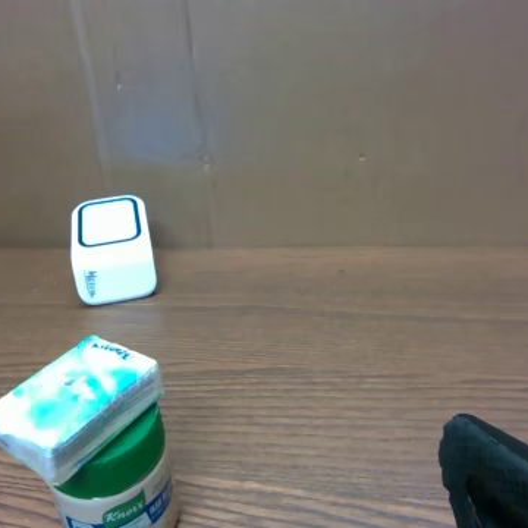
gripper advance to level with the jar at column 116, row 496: 9 centimeters.
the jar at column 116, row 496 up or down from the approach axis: Down.
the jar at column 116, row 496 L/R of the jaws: Left.
